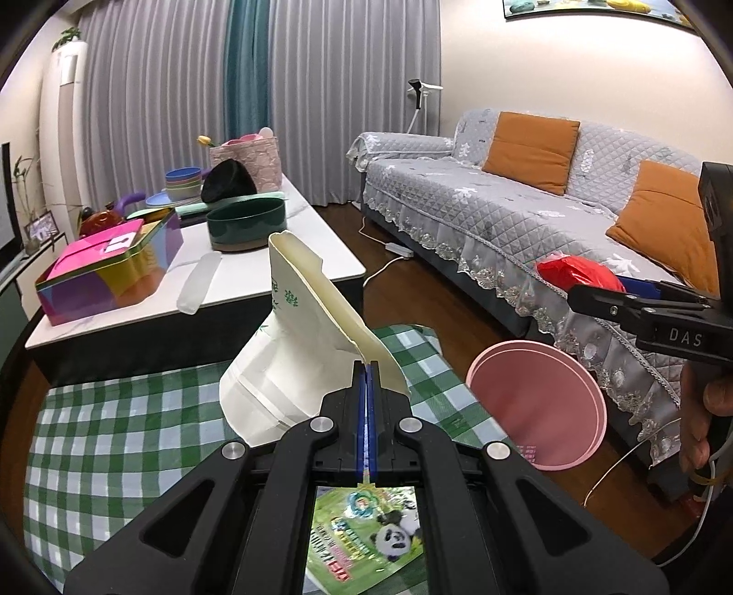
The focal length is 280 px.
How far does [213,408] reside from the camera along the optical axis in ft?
0.950

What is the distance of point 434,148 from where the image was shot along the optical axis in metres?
1.694

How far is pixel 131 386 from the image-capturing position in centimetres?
28.7

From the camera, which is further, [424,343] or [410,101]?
[410,101]

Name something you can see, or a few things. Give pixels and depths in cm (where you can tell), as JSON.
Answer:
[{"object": "white paper bag", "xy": [298, 330], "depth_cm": 15.7}, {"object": "checked cloth", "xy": [115, 440]}]

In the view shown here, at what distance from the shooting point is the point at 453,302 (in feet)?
3.451

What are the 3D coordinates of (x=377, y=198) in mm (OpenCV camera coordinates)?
(61, -564, 1521)

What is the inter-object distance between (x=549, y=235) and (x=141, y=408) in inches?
35.15

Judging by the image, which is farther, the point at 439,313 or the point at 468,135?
the point at 468,135

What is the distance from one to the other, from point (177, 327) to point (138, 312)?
0.065 m

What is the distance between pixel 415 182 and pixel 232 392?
46.09 inches

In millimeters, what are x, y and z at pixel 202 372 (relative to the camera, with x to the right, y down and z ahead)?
(-224, 101, 328)

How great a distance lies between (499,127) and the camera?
48.67 inches

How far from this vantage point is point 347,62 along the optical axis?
1.598 m

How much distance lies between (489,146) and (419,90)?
81.2cm

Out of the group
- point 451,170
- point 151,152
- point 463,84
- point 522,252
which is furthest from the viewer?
point 463,84

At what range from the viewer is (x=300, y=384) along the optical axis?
149 mm

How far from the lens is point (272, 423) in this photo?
138 mm
